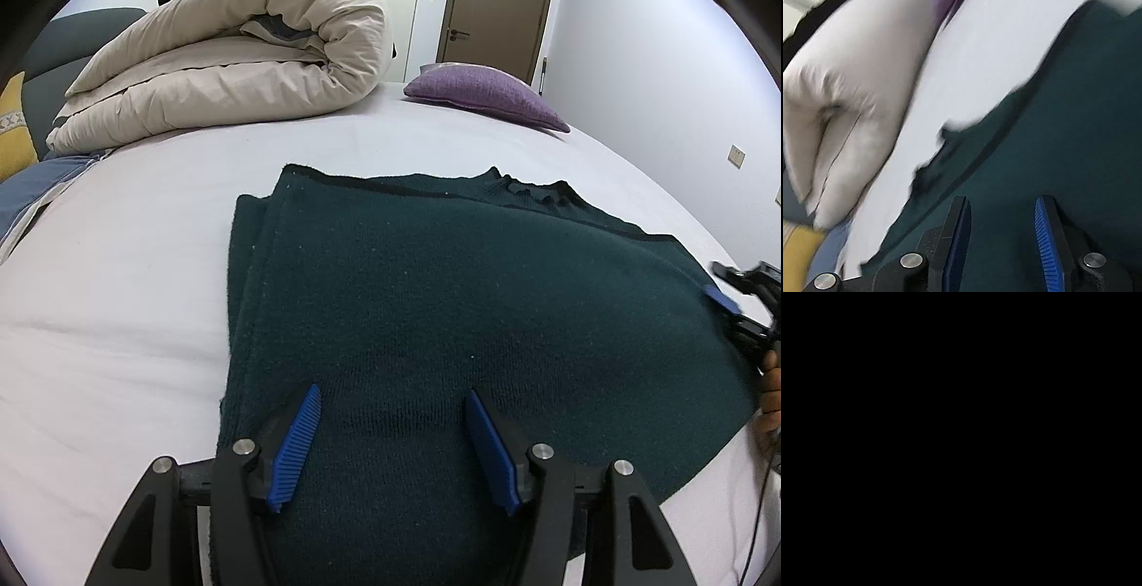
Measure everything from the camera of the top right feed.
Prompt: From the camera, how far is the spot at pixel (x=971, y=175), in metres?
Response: 0.181 metres

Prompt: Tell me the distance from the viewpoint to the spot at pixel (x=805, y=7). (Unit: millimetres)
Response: 2086 millimetres

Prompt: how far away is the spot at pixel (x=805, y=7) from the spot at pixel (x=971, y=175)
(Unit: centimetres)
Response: 266.1 centimetres

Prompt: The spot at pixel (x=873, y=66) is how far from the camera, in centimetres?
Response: 55.9 centimetres

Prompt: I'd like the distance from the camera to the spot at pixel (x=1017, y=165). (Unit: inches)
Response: 5.8 inches

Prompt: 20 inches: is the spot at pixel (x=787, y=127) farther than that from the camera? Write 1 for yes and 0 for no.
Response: 1

